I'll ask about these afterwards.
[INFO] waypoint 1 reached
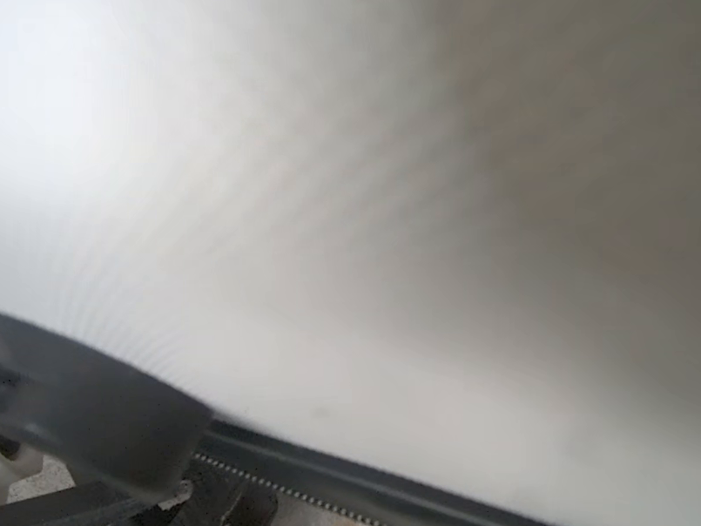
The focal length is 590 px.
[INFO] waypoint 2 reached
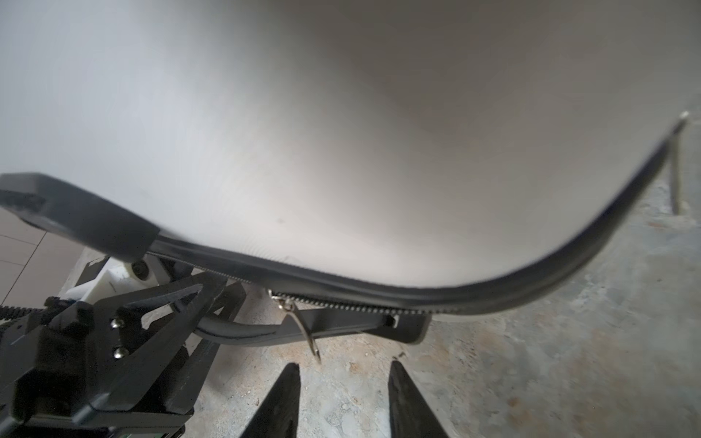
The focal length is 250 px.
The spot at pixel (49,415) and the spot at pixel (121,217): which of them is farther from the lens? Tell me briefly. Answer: The more distant is the spot at pixel (49,415).
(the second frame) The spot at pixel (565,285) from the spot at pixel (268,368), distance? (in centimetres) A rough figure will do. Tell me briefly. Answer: 21 centimetres
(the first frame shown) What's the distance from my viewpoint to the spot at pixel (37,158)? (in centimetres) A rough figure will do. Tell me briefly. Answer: Around 5 centimetres.
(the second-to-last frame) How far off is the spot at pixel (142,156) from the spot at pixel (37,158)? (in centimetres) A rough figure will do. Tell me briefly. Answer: I get 1 centimetre.
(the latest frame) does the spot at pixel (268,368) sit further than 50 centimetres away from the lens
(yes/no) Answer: no
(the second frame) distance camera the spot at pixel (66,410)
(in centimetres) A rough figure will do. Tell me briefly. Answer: 13 centimetres or so.
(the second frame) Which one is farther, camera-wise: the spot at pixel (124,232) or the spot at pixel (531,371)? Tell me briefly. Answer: The spot at pixel (531,371), it's more distant.
